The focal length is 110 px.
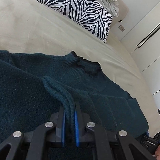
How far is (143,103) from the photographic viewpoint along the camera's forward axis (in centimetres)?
48.6

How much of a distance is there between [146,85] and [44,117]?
3.313ft

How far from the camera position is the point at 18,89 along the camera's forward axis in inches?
4.49

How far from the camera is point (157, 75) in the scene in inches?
55.00

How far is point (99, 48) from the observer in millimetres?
482

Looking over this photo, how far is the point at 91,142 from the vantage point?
67 millimetres

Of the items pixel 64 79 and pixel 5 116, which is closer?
pixel 5 116

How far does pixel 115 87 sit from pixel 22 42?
291 mm

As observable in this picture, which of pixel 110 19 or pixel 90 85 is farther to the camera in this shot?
pixel 110 19

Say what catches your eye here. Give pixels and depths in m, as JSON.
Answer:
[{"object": "dark green knitted sweater", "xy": [4, 95], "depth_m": 0.098}, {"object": "zebra-print pillow", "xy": [74, 3], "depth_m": 0.491}]

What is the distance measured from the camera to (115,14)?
0.750 meters

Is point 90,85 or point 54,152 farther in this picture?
point 90,85

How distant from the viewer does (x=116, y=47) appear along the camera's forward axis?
85.8 centimetres

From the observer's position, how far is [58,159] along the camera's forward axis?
9.5 centimetres

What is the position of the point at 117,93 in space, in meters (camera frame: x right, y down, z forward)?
(0.119, 0.042, 0.318)

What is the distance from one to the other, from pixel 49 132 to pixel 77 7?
2.110 ft

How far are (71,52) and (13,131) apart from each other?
21.1 centimetres

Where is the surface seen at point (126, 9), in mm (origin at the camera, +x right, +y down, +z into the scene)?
(908, -1284, 1479)
